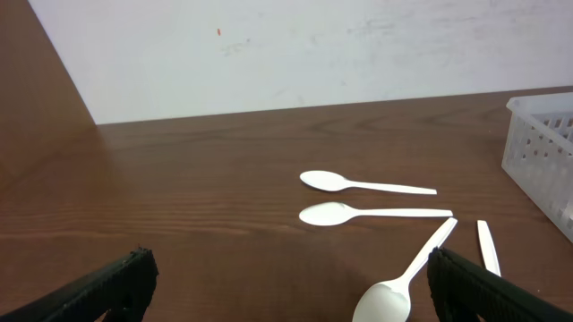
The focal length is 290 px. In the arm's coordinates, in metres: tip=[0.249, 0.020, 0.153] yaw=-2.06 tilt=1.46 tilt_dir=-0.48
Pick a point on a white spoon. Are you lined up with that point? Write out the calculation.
White spoon: at (323, 180)
Going straight down, the gripper lands: below the image
Offset right in the image ≈ 0.029 m
Offset up in the image ≈ 0.249 m
Image right, in the arm's axes = (cos(yaw), sin(yaw)) = (cos(-2.06), sin(-2.06)) = (-0.470, -0.883)
Image up, in the arm's axes = (-sin(yaw), cos(yaw)) = (0.883, -0.470)
Move = offset right × image right + offset up × image up = 0.029 × (-0.470, -0.883) + 0.249 × (0.883, -0.470) = (0.206, -0.143) m
Goal = tip + move = (0.249, 0.020) + (0.206, -0.143) = (0.455, -0.123) m
Length of the move = √(0.206² + (-0.143)²) = 0.251 m
Lined up (within 0.02 m)? 0.251 ≥ 0.02, so no
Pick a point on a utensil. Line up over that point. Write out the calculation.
Utensil: at (385, 305)
Going straight down, the gripper lands: below the image
Offset right in the image ≈ 0.063 m
Offset up in the image ≈ 0.077 m
Image right, in the arm's axes = (cos(yaw), sin(yaw)) = (cos(-2.06), sin(-2.06)) = (-0.470, -0.883)
Image up, in the arm's axes = (-sin(yaw), cos(yaw)) = (0.883, -0.470)
Move = offset right × image right + offset up × image up = 0.063 × (-0.470, -0.883) + 0.077 × (0.883, -0.470) = (0.038, -0.092) m
Goal = tip + move = (0.249, 0.020) + (0.038, -0.092) = (0.287, -0.072) m
Length of the move = √(0.038² + (-0.092)²) = 0.100 m
Lined up before the move (within 0.02 m)? 0.100 ≥ 0.02, so no
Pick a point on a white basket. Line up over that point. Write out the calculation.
White basket: at (538, 156)
Going straight down, the gripper lands: below the image
Offset right in the image ≈ 0.248 m
Offset up in the image ≈ 0.192 m
Image right, in the arm's axes = (cos(yaw), sin(yaw)) = (cos(-2.06), sin(-2.06)) = (-0.470, -0.883)
Image up, in the arm's axes = (-sin(yaw), cos(yaw)) = (0.883, -0.470)
Move = offset right × image right + offset up × image up = 0.248 × (-0.470, -0.883) + 0.192 × (0.883, -0.470) = (0.053, -0.309) m
Goal = tip + move = (0.249, 0.020) + (0.053, -0.309) = (0.302, -0.289) m
Length of the move = √(0.053² + (-0.309)²) = 0.314 m
Lined up before the move (within 0.02 m)? 0.314 ≥ 0.02, so no
